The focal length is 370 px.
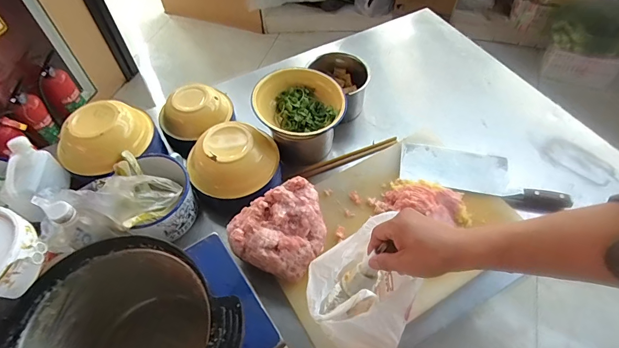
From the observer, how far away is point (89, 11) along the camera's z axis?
1.875 metres

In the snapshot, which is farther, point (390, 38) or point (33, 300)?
point (390, 38)

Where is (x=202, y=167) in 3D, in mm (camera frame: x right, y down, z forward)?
(-212, -12, 741)

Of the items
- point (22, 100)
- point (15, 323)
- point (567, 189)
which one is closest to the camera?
point (15, 323)

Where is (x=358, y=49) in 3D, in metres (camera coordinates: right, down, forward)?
(0.143, -0.363, 1.089)

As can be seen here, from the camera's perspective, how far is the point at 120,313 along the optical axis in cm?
55.3

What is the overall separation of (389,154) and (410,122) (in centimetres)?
11.5

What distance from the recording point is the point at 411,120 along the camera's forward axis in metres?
0.910

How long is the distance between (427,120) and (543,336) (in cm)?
97.5

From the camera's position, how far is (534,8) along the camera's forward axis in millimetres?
1877

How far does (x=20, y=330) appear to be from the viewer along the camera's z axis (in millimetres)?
408

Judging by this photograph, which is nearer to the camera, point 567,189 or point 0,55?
point 567,189

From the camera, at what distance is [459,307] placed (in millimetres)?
650

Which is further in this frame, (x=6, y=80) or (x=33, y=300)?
(x=6, y=80)

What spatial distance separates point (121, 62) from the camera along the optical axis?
6.963ft

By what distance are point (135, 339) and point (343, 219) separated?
41.5cm

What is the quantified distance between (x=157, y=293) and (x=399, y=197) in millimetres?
459

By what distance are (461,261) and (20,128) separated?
1810 millimetres

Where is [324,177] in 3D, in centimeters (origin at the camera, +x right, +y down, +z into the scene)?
(3.3, 0.8, 82.6)

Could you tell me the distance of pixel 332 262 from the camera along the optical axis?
525 mm

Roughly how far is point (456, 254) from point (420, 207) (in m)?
0.277

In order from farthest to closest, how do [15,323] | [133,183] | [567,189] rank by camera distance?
[567,189] > [133,183] > [15,323]

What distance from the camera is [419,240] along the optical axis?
17.36 inches
